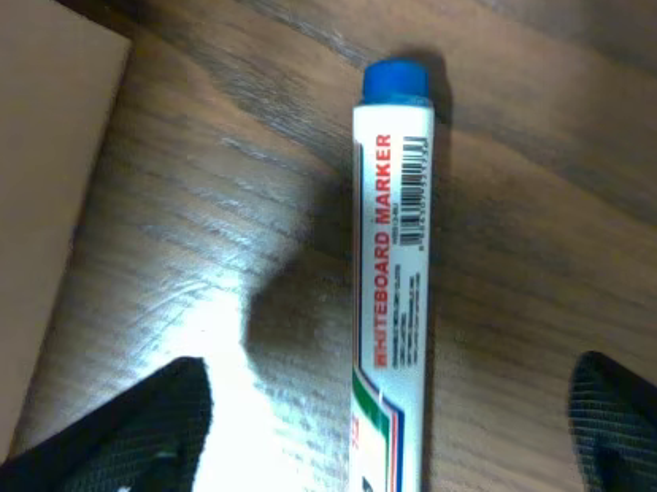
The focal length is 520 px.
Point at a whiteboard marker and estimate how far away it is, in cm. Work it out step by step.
Location: (394, 286)
Opposite edges: (354, 275), (426, 276)
Size in the image = sqrt((426 - 354)^2 + (276 - 275)^2) = 72 px
Actual size ≈ 1.4 cm
Depth = focal length * actual size / size in the image = 520 * 1.4 / 72 = 10.1 cm
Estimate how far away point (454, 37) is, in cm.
11.4
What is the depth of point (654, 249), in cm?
11.9
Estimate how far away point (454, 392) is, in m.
0.120
